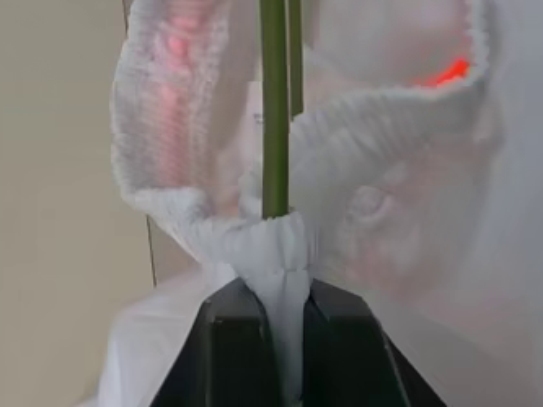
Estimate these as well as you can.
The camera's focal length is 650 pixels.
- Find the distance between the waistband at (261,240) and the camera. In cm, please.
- Roughly 8.3 cm.
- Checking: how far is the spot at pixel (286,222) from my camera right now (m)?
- About 0.084 m from the camera.
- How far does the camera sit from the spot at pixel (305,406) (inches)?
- Looks like 3.1 in.
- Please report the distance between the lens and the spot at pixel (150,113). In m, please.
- Depth: 0.138 m.
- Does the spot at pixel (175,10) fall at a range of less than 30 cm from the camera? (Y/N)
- Y
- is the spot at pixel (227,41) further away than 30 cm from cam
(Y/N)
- N
